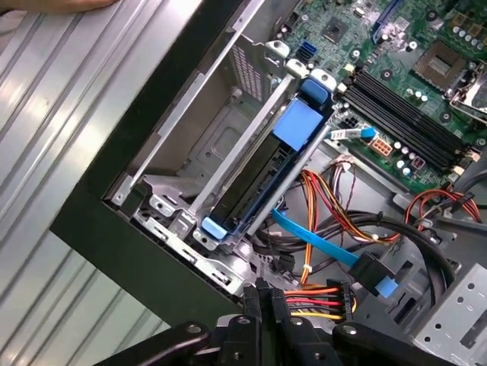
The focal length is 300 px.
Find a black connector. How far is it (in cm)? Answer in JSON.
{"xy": [369, 271], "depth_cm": 13.7}
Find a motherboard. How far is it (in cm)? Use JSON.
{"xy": [405, 57], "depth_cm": 31.0}
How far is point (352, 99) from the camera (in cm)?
30.9
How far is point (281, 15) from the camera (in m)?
0.304
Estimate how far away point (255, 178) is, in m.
0.191
